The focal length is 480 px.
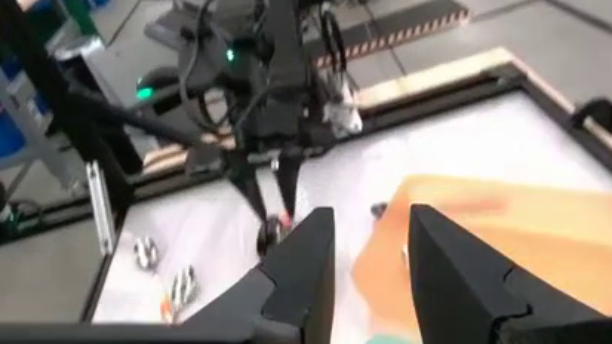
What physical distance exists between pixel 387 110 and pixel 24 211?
2.333 ft

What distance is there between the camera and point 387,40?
123.14 inches

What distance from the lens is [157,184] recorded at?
881mm

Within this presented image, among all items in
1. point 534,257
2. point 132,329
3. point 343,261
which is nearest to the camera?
point 132,329

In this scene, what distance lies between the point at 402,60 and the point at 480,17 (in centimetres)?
68.2

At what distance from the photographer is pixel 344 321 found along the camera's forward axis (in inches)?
21.94

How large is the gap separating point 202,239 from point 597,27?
8.770 ft

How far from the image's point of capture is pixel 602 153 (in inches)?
24.74

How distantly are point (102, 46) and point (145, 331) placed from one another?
1727 millimetres

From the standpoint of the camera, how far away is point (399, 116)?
850 mm

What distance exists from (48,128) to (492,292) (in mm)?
2744

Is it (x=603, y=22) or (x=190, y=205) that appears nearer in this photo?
(x=190, y=205)

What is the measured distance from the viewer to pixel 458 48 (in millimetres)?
2754

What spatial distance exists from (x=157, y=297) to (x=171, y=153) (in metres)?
0.346

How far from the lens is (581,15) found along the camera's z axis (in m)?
2.694

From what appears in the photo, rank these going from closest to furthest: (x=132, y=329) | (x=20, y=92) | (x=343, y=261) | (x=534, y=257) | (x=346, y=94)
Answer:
(x=132, y=329) → (x=534, y=257) → (x=343, y=261) → (x=346, y=94) → (x=20, y=92)

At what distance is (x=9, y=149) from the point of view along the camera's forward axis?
2.335m

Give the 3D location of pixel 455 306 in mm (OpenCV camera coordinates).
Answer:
(24, 22, 78)

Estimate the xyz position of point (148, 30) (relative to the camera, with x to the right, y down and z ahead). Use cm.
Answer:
(-48.8, -44.2, 148.3)

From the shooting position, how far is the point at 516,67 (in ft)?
2.754

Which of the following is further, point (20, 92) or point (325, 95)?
point (20, 92)

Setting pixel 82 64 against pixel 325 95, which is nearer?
pixel 325 95

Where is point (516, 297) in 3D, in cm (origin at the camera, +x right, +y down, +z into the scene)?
(2.9, 1.7, 6.5)
